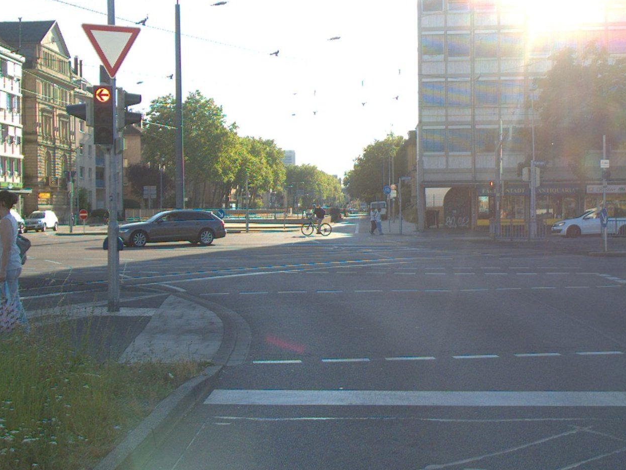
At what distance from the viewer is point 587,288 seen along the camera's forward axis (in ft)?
49.2

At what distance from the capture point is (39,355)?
5881 mm

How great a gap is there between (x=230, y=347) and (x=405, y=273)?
34.2ft

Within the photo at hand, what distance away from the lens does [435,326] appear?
1051 centimetres

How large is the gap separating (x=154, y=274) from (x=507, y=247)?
576 inches

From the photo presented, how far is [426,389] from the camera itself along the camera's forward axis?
692cm

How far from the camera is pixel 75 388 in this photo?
5693mm

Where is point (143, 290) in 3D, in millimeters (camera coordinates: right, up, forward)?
(-3151, -984, 15404)

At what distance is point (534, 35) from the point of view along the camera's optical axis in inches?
2106

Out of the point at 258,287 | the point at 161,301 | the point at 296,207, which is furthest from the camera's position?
the point at 296,207

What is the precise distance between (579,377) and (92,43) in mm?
8143

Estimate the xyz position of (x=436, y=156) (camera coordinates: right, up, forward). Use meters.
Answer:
(8.41, 5.13, 54.85)

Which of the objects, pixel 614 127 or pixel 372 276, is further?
pixel 614 127

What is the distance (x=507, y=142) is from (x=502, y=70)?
4.69m

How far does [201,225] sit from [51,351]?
30.1m

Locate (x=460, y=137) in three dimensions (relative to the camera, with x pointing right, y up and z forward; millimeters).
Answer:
(10045, 6309, 54453)

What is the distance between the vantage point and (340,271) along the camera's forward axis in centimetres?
1921

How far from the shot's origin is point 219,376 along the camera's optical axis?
24.5 ft

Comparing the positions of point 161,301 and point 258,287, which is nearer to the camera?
point 161,301

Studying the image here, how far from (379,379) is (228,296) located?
7.13 metres

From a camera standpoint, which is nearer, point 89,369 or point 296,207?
point 89,369

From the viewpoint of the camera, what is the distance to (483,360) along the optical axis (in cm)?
815

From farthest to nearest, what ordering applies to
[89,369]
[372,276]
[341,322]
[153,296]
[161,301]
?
1. [372,276]
2. [153,296]
3. [161,301]
4. [341,322]
5. [89,369]
